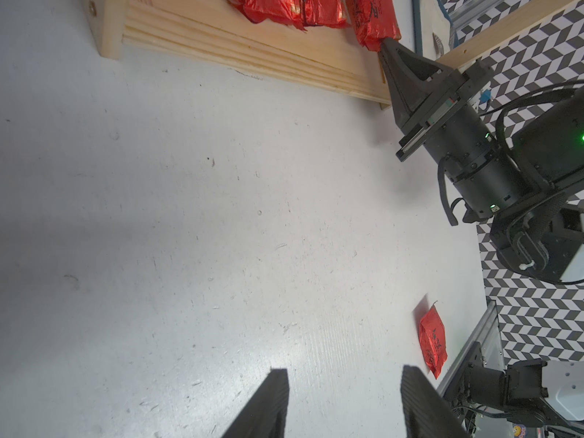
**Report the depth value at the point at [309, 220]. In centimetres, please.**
Roughly 24.4 cm.

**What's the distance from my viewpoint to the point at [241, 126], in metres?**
Roughly 0.216 m.

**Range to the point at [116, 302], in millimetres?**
Roughly 154 mm.

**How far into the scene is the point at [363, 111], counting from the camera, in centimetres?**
Roughly 32.4 cm.

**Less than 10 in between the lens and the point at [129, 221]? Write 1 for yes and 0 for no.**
1

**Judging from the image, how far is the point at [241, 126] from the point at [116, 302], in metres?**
Roughly 0.143 m.

